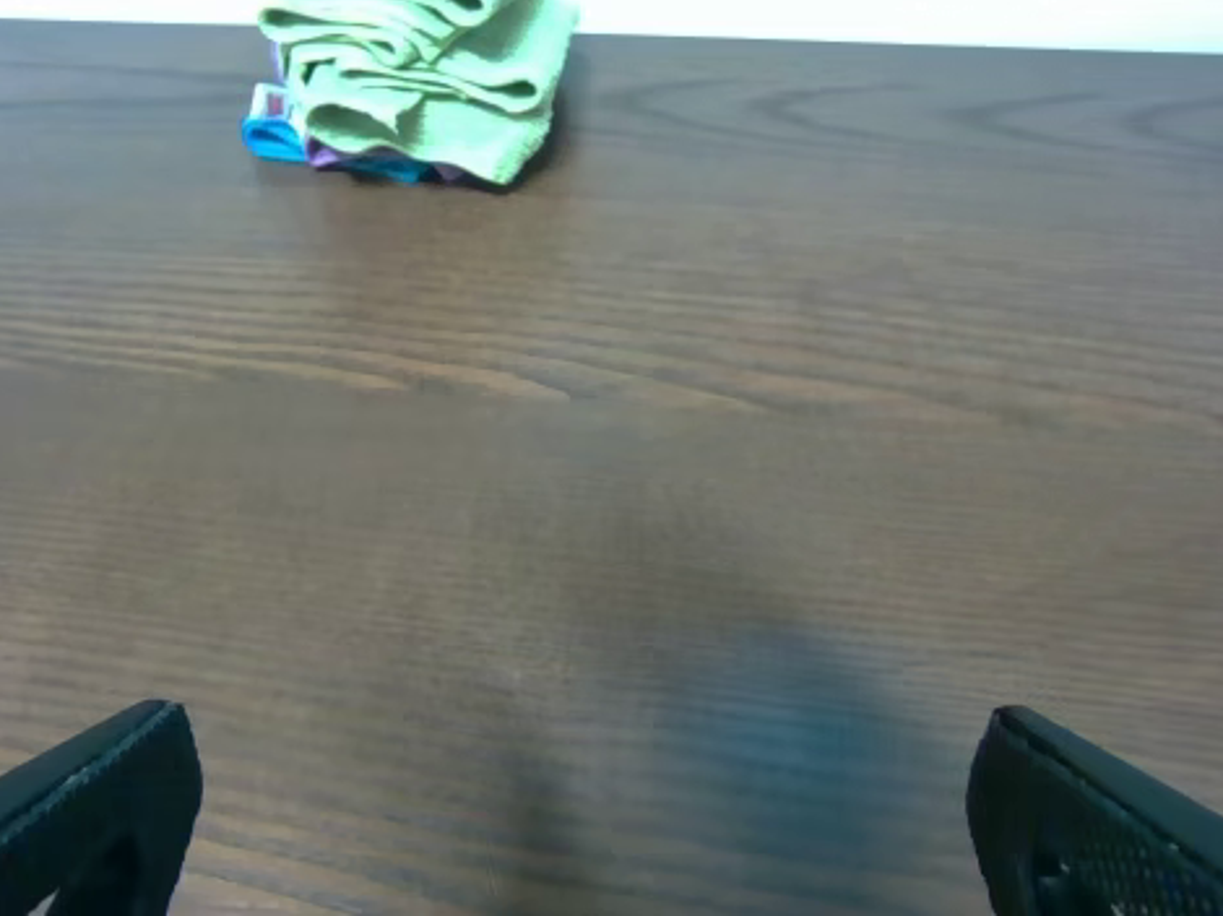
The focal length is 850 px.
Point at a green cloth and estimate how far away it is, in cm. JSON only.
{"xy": [456, 110], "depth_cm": 39.6}
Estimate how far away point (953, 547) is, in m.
0.273
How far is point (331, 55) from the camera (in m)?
0.381
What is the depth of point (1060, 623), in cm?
25.3
